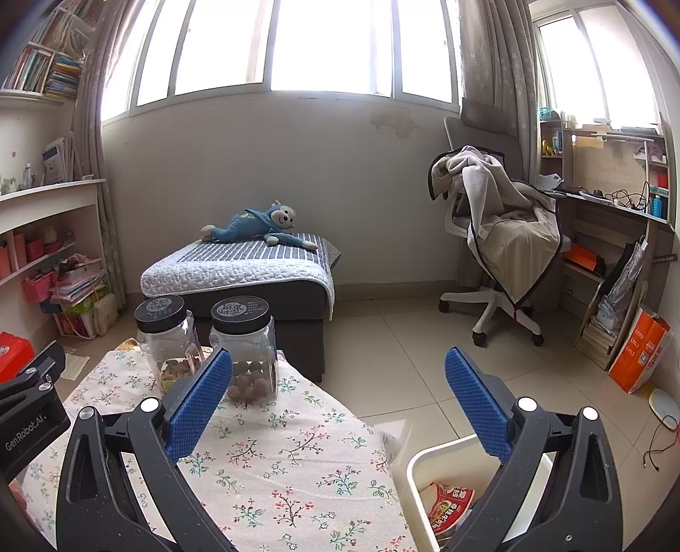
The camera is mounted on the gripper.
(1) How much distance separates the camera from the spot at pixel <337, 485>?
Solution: 25.3 centimeters from the camera.
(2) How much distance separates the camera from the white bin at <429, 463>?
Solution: 29.4 centimeters from the camera.
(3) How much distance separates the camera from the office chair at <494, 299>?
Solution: 107.9 centimeters from the camera.
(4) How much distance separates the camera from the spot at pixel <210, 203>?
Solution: 108.8 centimeters from the camera.
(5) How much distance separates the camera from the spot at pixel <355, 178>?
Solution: 117.9 centimeters from the camera.
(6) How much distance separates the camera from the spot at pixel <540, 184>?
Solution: 110.4 centimeters from the camera.
